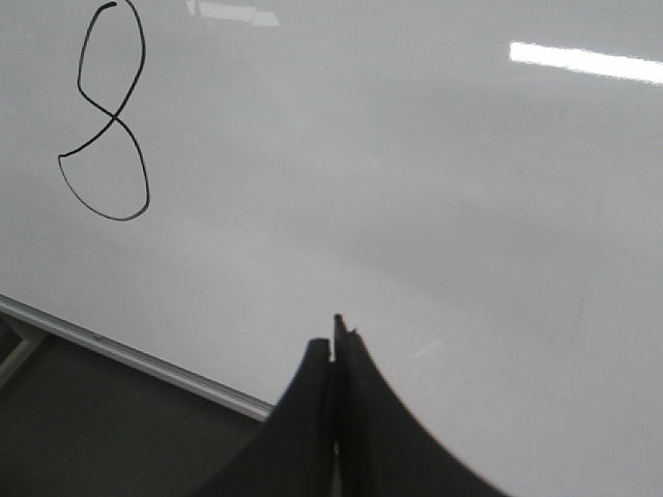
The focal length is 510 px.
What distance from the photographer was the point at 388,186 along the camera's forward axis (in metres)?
0.322

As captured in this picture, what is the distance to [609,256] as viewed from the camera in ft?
0.933

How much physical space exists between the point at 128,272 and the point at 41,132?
135 millimetres

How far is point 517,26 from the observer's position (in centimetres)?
27.0

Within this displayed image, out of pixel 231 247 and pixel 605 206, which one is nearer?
pixel 605 206

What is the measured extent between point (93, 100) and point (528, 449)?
40.2 cm

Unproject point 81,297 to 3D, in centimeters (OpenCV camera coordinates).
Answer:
(-22.3, 5.5, 46.4)

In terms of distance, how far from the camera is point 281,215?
0.361 m

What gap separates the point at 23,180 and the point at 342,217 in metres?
0.297

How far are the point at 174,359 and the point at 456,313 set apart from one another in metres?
0.251

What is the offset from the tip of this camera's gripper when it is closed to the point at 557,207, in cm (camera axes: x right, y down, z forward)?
(12.6, -4.8, 17.1)

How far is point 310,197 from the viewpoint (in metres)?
0.347

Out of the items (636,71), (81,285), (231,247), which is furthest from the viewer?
(81,285)

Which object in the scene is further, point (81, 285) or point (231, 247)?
point (81, 285)

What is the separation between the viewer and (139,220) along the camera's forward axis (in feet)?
1.360

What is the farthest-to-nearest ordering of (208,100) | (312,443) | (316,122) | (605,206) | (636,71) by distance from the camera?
(208,100), (316,122), (605,206), (636,71), (312,443)

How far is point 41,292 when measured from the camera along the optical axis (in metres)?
0.482

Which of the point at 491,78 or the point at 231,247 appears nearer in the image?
the point at 491,78

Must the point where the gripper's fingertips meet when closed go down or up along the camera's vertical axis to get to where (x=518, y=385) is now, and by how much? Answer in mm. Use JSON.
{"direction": "down", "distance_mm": 63}

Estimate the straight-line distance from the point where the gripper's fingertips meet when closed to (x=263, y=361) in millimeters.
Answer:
301

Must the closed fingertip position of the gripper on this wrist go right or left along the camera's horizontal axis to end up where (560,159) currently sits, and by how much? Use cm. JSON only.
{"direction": "right", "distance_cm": 12.4}

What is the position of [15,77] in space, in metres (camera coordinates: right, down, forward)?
(-0.254, -0.129, 0.417)

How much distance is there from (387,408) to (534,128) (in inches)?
9.44

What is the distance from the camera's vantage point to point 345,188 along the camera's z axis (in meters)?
0.335

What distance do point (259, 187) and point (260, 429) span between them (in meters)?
0.293

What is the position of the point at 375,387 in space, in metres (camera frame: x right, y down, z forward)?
(0.008, 0.026, 0.089)

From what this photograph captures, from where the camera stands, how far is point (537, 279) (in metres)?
0.303
